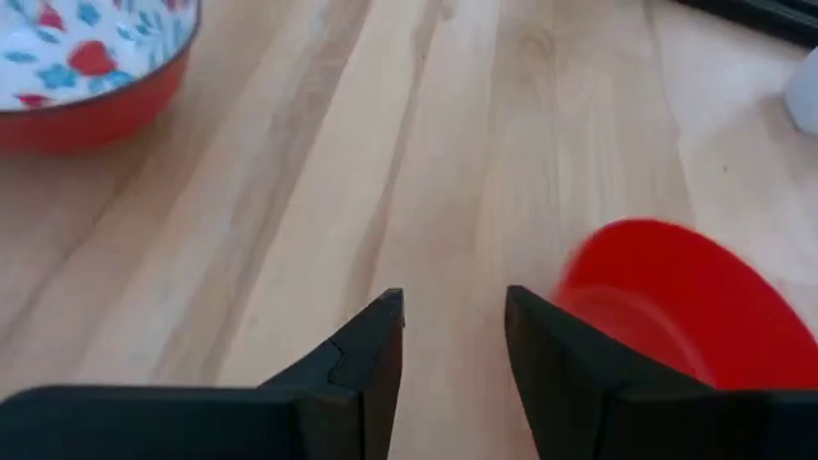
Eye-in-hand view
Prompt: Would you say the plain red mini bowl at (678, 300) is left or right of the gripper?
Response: Right

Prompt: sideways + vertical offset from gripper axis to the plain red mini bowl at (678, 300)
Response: Right 11.5 cm and down 4.3 cm

